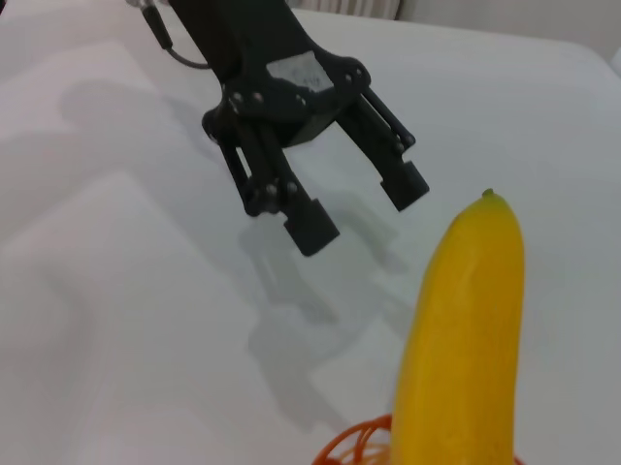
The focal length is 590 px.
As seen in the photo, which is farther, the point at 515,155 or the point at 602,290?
the point at 515,155

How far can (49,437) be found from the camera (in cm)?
25.8

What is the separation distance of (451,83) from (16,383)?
42.9 centimetres

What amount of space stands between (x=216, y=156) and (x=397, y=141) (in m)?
0.167

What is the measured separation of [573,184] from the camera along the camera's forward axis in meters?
0.464

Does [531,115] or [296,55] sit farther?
[531,115]

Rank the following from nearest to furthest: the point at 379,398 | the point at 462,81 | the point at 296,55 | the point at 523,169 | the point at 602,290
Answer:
the point at 296,55, the point at 379,398, the point at 602,290, the point at 523,169, the point at 462,81

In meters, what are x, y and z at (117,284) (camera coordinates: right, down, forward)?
(-0.108, 0.027, 0.320)

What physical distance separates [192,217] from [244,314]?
79mm

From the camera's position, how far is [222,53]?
252 mm

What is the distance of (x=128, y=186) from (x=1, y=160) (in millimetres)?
79

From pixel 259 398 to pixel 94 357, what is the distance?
0.271 feet

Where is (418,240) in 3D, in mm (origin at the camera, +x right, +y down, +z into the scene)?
(67, 5, 387)

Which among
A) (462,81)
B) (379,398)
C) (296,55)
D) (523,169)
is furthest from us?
(462,81)

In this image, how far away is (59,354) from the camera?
286 millimetres

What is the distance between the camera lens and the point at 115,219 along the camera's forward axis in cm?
35.3

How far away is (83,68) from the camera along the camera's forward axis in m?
0.454

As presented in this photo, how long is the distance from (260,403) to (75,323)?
10.3cm

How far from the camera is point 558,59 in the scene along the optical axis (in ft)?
2.034

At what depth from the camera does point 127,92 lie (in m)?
0.443

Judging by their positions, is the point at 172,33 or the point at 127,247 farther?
the point at 172,33

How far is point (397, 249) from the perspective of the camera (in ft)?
1.239

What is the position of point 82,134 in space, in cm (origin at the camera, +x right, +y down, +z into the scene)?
(-15.8, -6.8, 40.1)
